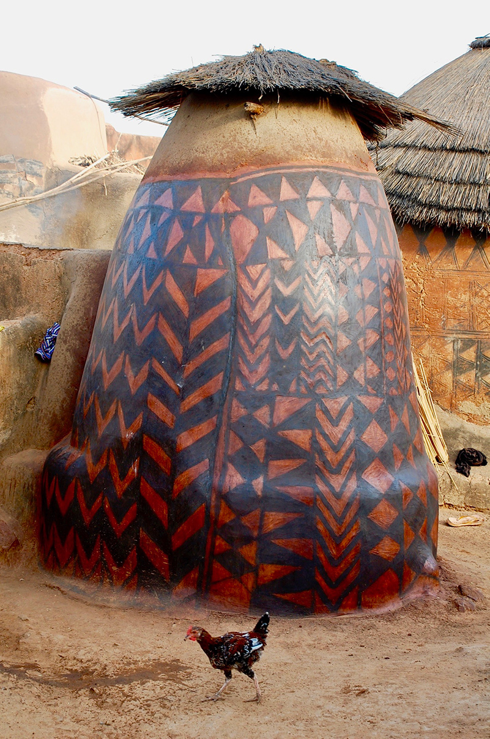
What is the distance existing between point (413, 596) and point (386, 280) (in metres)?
1.83

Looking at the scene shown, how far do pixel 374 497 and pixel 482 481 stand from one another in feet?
11.0

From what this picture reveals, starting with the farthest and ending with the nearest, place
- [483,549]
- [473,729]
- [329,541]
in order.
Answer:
[483,549] > [329,541] > [473,729]

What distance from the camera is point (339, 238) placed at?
4.00m

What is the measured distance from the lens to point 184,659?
333 centimetres

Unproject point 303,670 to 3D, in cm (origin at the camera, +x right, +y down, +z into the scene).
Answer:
(27, 138, 324)

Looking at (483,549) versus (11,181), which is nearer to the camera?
(483,549)

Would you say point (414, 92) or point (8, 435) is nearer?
point (8, 435)

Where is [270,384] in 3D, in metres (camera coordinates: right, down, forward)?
(0.14, 0.08, 3.83)

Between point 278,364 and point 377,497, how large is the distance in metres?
0.90

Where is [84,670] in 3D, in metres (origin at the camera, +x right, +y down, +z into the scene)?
(-0.73, 1.36, 3.20)

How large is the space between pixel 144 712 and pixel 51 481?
172 centimetres

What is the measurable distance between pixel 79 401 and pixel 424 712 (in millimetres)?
2594

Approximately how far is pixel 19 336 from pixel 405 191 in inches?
169

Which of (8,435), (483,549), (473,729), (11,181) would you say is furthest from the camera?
(11,181)

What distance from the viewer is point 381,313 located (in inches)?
160

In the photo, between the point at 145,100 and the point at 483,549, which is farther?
the point at 483,549

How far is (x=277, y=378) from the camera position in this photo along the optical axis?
3.83 metres

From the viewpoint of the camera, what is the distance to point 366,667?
327 cm

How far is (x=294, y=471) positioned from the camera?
3779 millimetres

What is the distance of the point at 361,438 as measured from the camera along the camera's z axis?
3883 mm

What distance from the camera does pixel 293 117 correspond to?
4117 mm

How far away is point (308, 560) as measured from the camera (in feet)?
12.3
